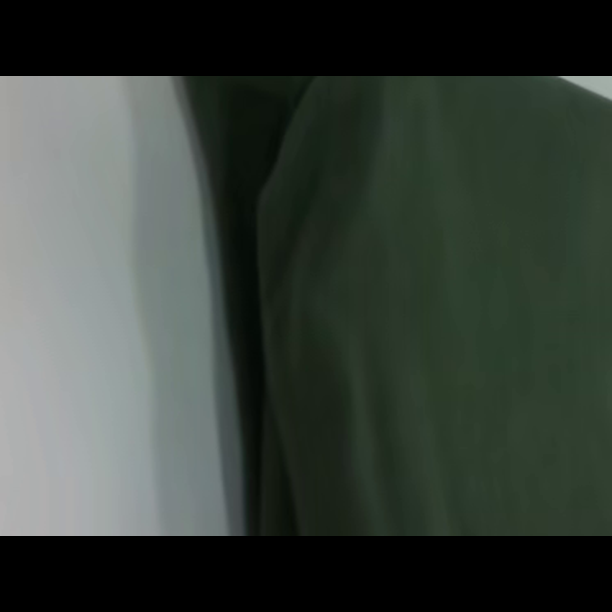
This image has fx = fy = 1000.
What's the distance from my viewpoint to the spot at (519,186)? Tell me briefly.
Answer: I'd estimate 12.3 in.
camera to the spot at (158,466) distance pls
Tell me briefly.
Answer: Roughly 8.4 in.
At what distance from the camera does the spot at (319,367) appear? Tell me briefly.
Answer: It's roughly 9.3 in from the lens.
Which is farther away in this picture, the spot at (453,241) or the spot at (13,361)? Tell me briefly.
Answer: Probably the spot at (453,241).
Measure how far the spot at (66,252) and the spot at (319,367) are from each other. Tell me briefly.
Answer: Straight line: 2.5 in.
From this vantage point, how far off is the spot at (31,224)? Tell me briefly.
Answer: It's roughly 8.5 in from the lens.
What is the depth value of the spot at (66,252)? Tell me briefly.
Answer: 8.6 in from the camera.
